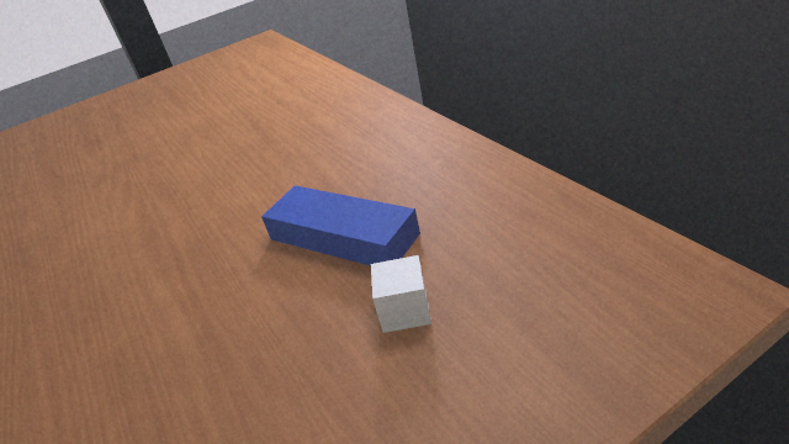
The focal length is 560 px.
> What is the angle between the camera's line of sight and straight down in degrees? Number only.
53
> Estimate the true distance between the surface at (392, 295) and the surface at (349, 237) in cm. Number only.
9.0
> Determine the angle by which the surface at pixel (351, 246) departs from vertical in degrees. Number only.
0
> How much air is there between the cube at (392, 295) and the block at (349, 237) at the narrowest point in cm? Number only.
2.8
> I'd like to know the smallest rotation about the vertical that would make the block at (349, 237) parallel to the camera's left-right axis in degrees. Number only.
30
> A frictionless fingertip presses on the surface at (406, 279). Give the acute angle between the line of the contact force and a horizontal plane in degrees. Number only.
90
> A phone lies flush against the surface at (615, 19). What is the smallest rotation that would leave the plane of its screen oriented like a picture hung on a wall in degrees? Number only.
0
